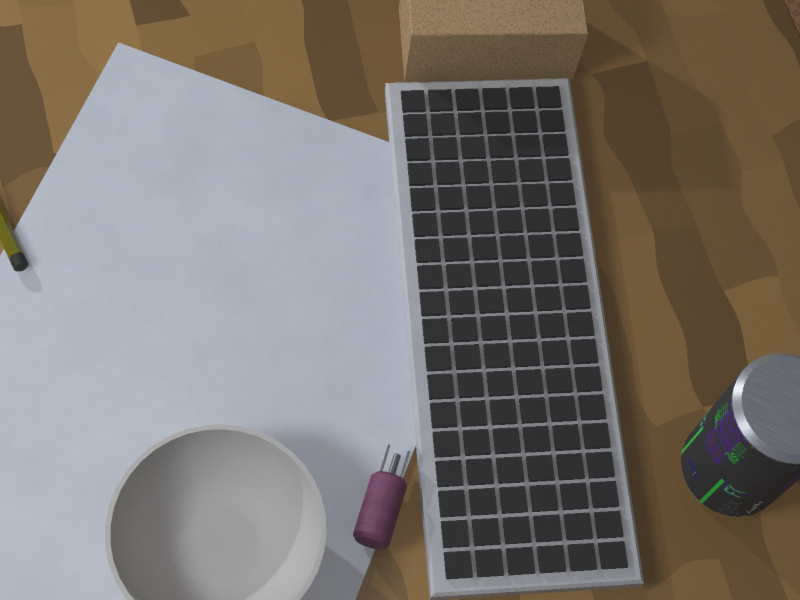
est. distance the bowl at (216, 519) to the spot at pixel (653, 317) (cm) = 31.6
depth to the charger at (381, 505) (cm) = 85.9
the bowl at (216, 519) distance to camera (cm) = 87.2
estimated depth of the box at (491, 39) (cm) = 96.9
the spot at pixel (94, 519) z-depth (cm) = 87.0
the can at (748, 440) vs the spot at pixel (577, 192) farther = spot at pixel (577, 192)
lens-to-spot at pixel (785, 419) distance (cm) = 80.2
